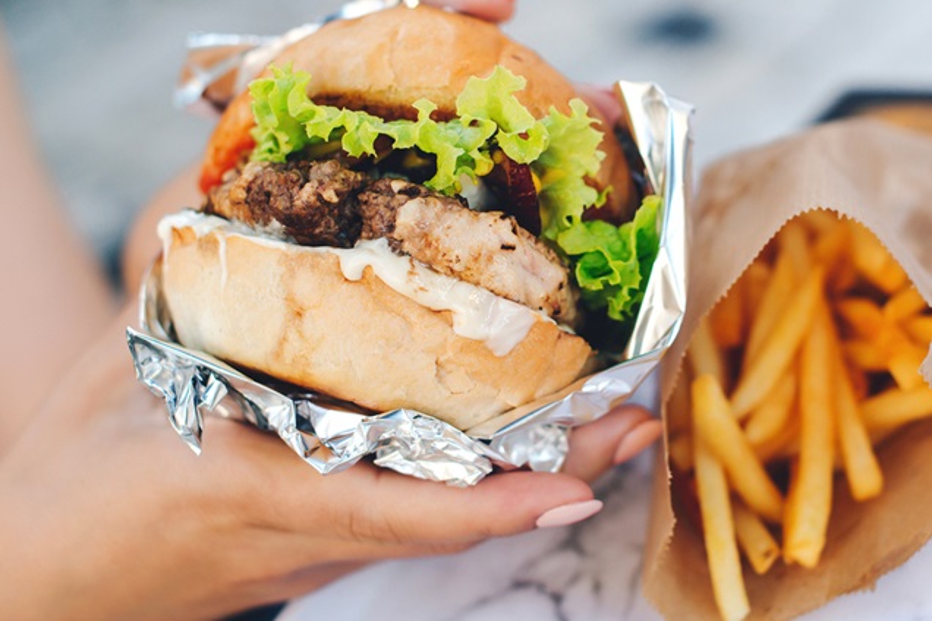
Q1. So how long's the sesame-free bun at (x=349, y=331)?
A. 20.0 centimeters B. 10.0 centimeters C. 14.1 centimeters
A1. B

Q2. Any idea how wide the burger at (x=409, y=221) is?
A. 12.1 centimeters B. 7.0 centimeters
A2. A

Q3. Next, the distance between the beef patty at (x=400, y=223) and the sesame-free bun at (x=349, y=331).
A. 1.4 centimeters B. 2.8 centimeters C. 5.8 centimeters
A3. B

